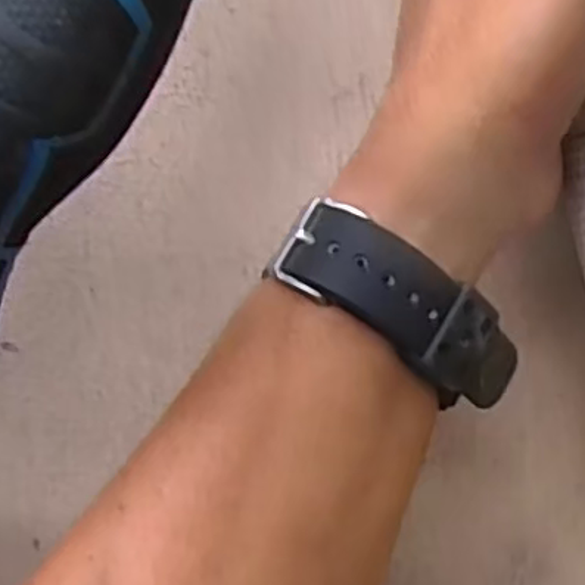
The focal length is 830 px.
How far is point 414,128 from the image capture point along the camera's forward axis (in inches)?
8.34

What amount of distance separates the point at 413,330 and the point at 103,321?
0.12 m

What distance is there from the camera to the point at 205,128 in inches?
11.24

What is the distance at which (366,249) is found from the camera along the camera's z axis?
7.71 inches

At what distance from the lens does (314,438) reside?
193 mm

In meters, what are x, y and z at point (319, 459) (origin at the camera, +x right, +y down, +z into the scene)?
(0.006, 0.039, 0.193)

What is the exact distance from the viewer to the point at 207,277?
0.925 feet

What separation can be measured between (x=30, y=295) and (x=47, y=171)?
0.407 ft

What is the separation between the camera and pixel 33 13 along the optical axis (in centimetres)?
15.0

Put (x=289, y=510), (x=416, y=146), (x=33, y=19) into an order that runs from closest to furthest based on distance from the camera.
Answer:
(x=33, y=19), (x=289, y=510), (x=416, y=146)

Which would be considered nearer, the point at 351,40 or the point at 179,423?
the point at 179,423

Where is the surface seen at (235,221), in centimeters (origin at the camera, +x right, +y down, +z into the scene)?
(-1.9, -2.3, 28.5)

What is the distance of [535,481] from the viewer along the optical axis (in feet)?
0.96

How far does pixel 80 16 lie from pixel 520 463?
214mm

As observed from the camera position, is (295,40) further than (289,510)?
Yes

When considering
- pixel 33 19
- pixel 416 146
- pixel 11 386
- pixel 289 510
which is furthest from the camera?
pixel 11 386

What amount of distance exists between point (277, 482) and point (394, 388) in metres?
0.04

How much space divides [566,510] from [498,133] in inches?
6.02

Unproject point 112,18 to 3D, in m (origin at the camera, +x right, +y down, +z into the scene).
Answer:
(-0.031, -0.047, 0.150)

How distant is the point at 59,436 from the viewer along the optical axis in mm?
280

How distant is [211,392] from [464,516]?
0.434 feet

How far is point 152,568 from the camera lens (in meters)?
0.18
